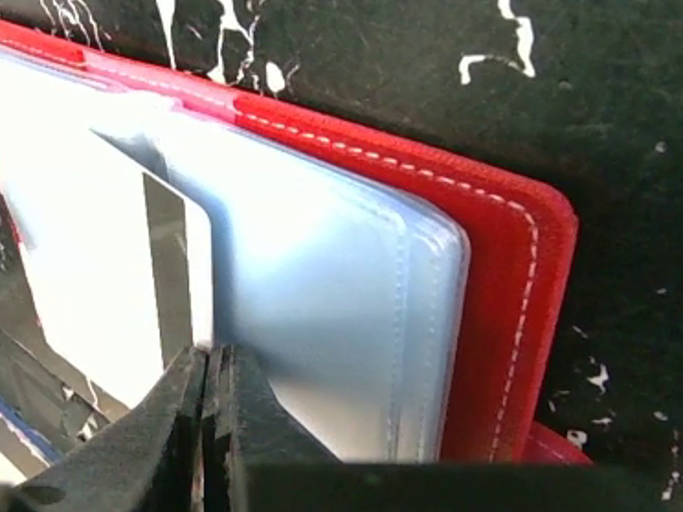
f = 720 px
Prompt: Which is farther out, the worktop seen at [650, 13] or the card holder seen at [509, 311]?
Response: the card holder

Prompt: How far off is the spot at pixel [663, 410] from whoever took this picture? Report lengths in cm.
Response: 10.1 cm

Prompt: Quick one: depth of the spot at pixel [246, 435]? Report lengths in cm.
Response: 9.2 cm

Prompt: At what distance from the camera does the spot at pixel [414, 136] appear? Report lengths in cm.
Response: 10.5 cm

Prompt: which is nearer, the spot at pixel [250, 437] or the spot at pixel [153, 382]
Response: the spot at pixel [250, 437]

Prompt: The spot at pixel [610, 327] is how far from the camera? Report lengths in cm.
Response: 10.0 cm

Prompt: Please tell me the depth of the spot at pixel [674, 230] as seen from the camera. Report lengths in cm.
Response: 8.9 cm

Prompt: Measure how far the worktop seen at [650, 13] and the spot at pixel [674, 230] are from each other. Report lengths in cm.
Response: 2.5 cm

